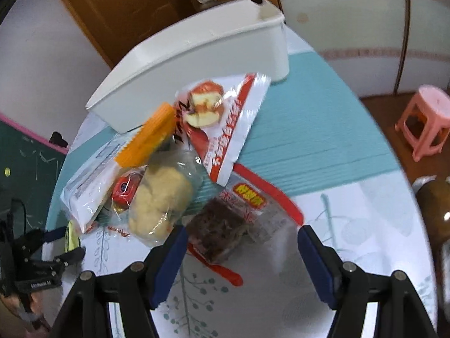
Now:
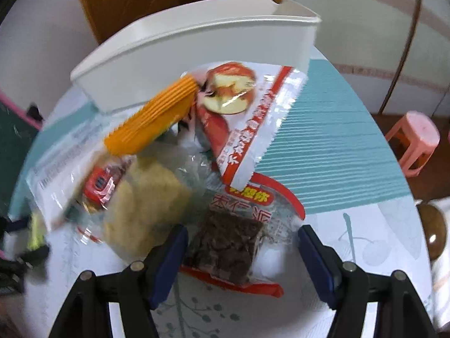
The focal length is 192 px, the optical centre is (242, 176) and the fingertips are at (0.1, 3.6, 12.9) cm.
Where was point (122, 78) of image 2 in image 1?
[129, 104]
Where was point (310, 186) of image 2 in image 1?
[289, 172]
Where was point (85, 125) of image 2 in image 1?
[106, 146]
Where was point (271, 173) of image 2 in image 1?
[253, 165]
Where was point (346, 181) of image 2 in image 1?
[324, 164]
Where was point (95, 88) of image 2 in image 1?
[108, 115]
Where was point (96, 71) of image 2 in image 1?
[107, 100]
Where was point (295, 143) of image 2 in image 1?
[276, 137]
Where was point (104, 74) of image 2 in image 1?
[113, 102]
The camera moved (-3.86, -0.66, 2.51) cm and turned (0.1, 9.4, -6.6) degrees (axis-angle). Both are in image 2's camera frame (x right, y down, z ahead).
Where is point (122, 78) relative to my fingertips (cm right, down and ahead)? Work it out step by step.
Same point in image 1: (129, 104)
Lens distortion: too large to triangulate
Depth ~ 16.9 cm
Right of the camera ~ -13.9 cm
Down from the camera ~ -11.4 cm
Offset = (right, down, depth) - fingertips = (-13.9, -11.4, 16.9) - (0.1, 3.6, 12.9) = (-14.0, -15.0, 4.0) cm
Is that point where the fingertips would close? no
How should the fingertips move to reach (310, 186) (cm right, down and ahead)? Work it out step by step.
Same point in image 1: (289, 172)
Lens distortion: small
Corrected for the turn = (289, 172) rotated by (-0.1, -9.4, 6.6) degrees = (257, 176)
Disparity in x = 257 - 310 = -53 px
Pixels from centre = 257 - 242 = 15 px
Depth = (focal length * move right - pixels from centre * move ahead) / disparity = (192 * (-3.86) - 15 * 2.51) / (-53) = (-741.12 - 37.65) / (-53) = -778.77 / (-53) = 14.7 cm
Right of the camera ~ 5.4 cm
Down from the camera ~ 0.7 cm
Offset = (right, down, depth) - fingertips = (5.4, 0.7, 14.7) - (0.1, 3.6, 12.9) = (5.3, -2.9, 1.8) cm
Is that point where the fingertips would close? no
